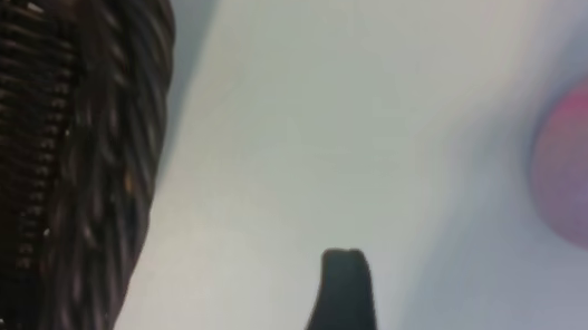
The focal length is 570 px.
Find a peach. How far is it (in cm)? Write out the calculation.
Pixel: (584, 173)
Endpoints: (575, 81), (575, 244)
Size in the image = 244 - 81 = 163 px
True size ≈ 8.1 cm
Depth = focal length * true size / size in the image = 570 * 8.1 / 163 = 28.3 cm
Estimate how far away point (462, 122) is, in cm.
28.0
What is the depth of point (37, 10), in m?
0.260
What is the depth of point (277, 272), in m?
0.290
